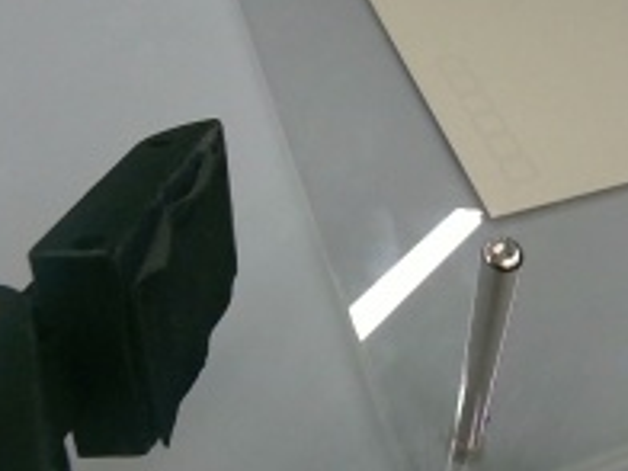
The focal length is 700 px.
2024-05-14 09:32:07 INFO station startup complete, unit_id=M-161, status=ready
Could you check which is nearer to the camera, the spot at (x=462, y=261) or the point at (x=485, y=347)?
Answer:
The point at (x=485, y=347)
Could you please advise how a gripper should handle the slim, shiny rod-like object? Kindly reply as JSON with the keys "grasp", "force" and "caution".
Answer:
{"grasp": "close the jaws around the sides of the shaft", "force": "gentle but firm", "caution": "the smooth surface may slip, so lift it slowly"}
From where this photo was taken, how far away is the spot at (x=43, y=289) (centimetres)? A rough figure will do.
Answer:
8 cm
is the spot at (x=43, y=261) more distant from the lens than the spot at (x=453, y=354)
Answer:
No
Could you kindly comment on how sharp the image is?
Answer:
The image is rather soft and low in resolution, so fine details are blurry.
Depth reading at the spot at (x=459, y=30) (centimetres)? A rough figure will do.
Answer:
23 cm
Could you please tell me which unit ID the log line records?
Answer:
The unit ID recorded is M-161.
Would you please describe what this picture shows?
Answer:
A dark gripper finger is on the left, with a slim shiny rod-like object and the corner of a beige paper item with faint printed boxes on the right, over a grey surface.
